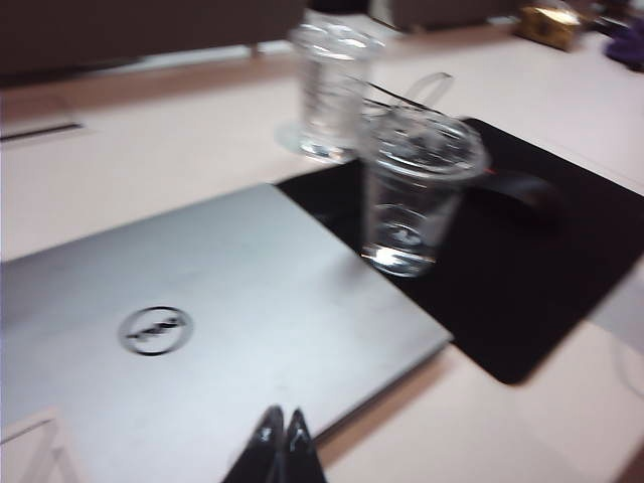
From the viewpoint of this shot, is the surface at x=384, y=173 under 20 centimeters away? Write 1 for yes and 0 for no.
0
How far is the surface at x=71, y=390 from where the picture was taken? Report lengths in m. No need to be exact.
0.25 meters
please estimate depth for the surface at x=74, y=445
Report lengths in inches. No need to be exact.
9 inches
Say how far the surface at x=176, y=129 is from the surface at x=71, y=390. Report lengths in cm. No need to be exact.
36 centimeters
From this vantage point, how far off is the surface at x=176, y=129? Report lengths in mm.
542 millimeters
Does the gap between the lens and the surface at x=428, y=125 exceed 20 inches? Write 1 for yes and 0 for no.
0
